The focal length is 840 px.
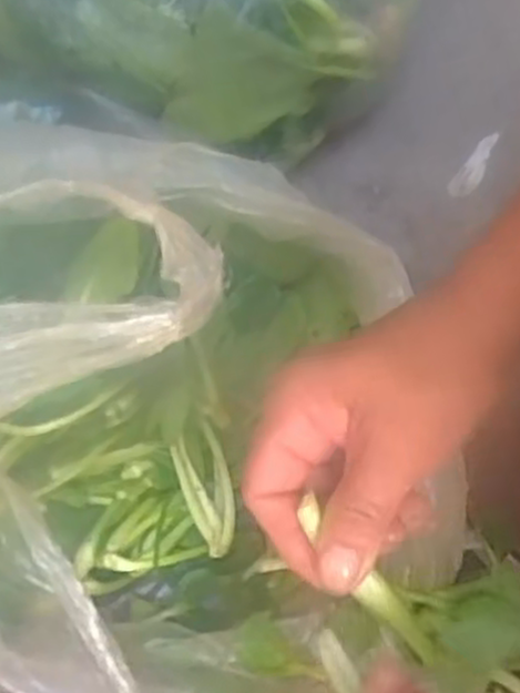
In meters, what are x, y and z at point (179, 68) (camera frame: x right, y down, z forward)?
(-0.044, -0.157, 0.469)

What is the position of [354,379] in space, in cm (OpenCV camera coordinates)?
(3.2, 1.0, 28.3)

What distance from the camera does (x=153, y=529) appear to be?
506 mm

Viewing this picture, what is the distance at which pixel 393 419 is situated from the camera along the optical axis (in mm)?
279

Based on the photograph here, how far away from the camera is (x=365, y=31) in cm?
50.9

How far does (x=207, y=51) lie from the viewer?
46.3 centimetres

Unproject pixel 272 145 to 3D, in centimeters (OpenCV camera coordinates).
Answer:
(0.9, -13.3, 54.7)

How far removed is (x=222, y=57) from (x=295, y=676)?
0.338 metres

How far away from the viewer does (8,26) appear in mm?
455

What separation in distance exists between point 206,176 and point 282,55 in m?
0.094

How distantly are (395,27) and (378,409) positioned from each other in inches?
13.47

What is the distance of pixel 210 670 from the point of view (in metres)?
0.464

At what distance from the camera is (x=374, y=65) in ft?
1.736

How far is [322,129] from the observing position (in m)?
0.564

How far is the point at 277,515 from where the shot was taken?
30.8cm
